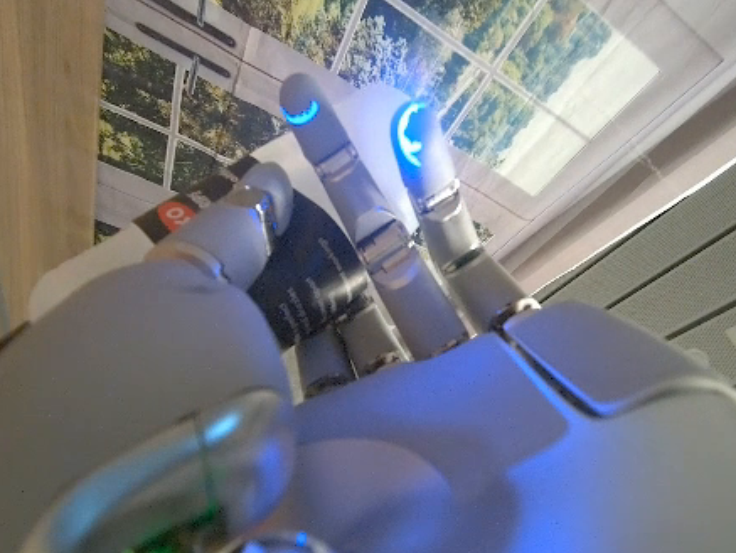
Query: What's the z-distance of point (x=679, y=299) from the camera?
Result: Around 117.6 cm
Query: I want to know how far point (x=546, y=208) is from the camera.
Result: Around 68.3 cm
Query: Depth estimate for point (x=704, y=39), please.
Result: Around 47.5 cm
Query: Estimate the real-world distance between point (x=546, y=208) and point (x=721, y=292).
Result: Around 84.3 cm
